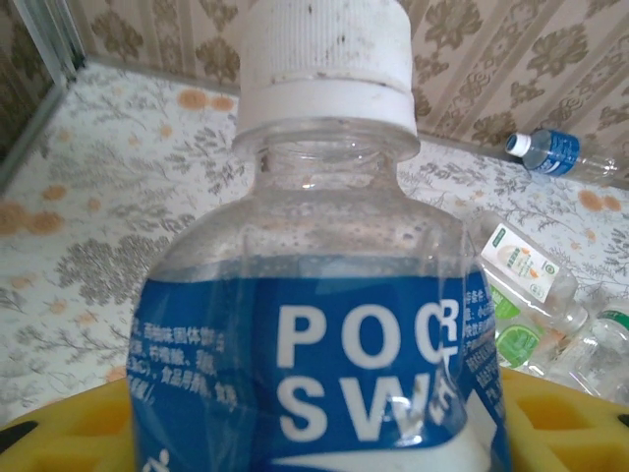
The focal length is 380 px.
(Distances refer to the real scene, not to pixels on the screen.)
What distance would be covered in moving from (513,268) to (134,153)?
0.473m

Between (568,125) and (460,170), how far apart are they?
17.7 centimetres

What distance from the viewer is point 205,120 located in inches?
20.27

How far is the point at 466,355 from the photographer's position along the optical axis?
0.063 metres

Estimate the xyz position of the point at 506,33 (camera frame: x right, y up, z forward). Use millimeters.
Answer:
(230, 247, 461)

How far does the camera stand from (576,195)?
589 mm

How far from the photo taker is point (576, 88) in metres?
0.513

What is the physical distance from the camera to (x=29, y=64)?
501mm

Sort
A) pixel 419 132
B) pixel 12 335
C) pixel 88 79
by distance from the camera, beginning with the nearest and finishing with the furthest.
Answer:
pixel 12 335, pixel 88 79, pixel 419 132

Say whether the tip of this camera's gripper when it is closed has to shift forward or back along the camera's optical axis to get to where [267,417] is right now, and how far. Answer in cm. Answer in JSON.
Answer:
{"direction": "back", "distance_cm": 4.2}

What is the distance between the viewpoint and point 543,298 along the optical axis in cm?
42.5

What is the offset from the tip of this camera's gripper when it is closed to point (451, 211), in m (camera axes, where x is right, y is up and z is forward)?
(0.181, 0.068, 0.430)

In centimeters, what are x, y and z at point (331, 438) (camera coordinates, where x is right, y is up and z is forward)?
(0.2, -2.6, 5.0)

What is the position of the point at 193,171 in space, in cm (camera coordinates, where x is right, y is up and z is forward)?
(-15.4, 8.0, 47.3)

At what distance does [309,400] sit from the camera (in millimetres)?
51

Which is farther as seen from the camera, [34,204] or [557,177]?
[557,177]

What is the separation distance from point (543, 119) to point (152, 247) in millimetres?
565

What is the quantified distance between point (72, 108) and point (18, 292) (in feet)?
0.805

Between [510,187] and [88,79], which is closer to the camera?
[88,79]

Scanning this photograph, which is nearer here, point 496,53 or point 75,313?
point 75,313

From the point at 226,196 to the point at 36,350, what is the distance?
0.801 feet

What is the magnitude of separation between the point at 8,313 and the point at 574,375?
59.8cm

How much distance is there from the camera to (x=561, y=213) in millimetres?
564

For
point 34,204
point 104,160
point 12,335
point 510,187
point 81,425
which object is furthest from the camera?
point 510,187

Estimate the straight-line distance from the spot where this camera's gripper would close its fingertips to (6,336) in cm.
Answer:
39.3

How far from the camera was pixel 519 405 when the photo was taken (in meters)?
0.069

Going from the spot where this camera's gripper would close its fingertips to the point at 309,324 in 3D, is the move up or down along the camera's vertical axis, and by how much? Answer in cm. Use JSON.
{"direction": "up", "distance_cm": 2.2}
